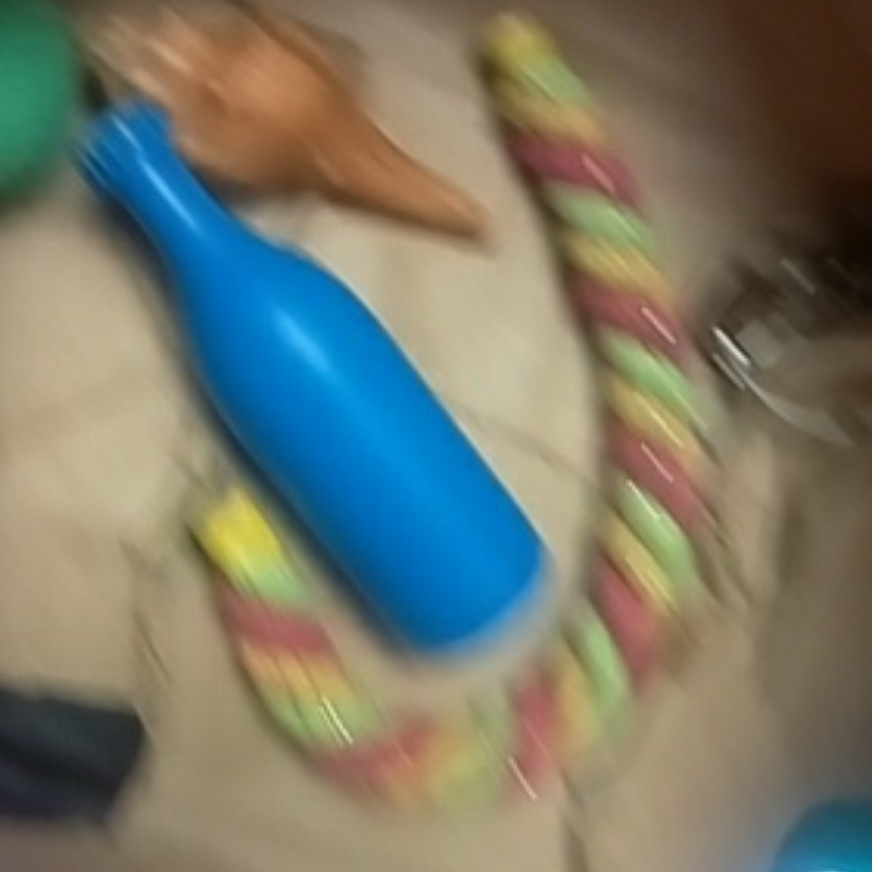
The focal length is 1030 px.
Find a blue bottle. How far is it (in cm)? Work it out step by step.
Pixel: (306, 378)
Edges: (104, 113), (499, 634)
Apparent size = sqrt((499 - 104)^2 + (634 - 113)^2) = 654 px
Real size: about 11.5 cm
Distance from the camera = focal length * real size / apparent size = 1030 * 11.5 / 654 = 18.1 cm
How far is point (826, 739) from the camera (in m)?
0.22
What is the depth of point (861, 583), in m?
0.22
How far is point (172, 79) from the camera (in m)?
0.18
